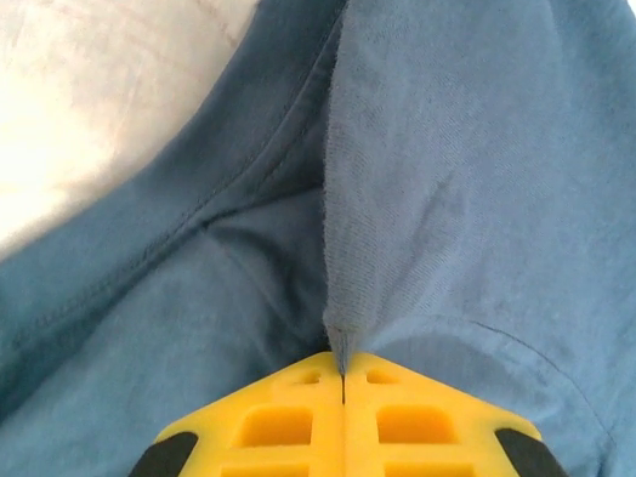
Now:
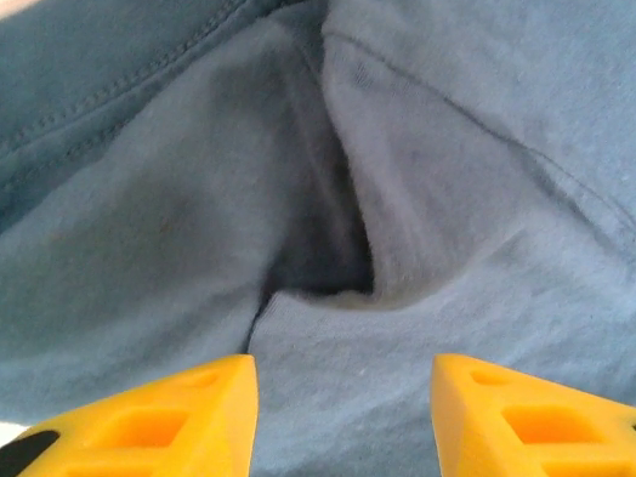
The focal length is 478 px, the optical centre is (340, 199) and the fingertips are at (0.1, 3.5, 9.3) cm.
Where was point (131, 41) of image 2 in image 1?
[104, 257]
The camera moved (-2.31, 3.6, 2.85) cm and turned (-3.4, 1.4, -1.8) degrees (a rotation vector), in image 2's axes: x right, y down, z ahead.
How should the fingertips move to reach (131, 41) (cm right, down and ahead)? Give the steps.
Match in image 1: (104, 257)
Lens distortion: small
With the camera's turn undone = (104, 257) rotated by (3.4, -1.4, 1.8) degrees = (89, 221)
Disparity in y = 221 − 41 = 180 px
Pixels from centre = 221 − 199 = 22 px
Depth = (focal length × move down − pixels from centre × move ahead) ÷ disparity = (478 × 3.6 − 22 × 2.85) ÷ 180 = (1720.8 − 62.7) ÷ 180 = 1658.1 ÷ 180 = 9.2 cm
Right of the camera = (x − centre x) × depth ÷ focal length = (131 − 340) × 9.2 ÷ 478 = -4.0 cm
Down from the camera = (y − centre y) × depth ÷ focal length = (41 − 199) × 9.2 ÷ 478 = -3.0 cm
Offset = (right, down, depth) − fingertips = (-4.0, -3.0, 9.2) − (0.1, 3.5, 9.3) = (-4.1, -6.5, -0.1) cm
Between the fingers? no
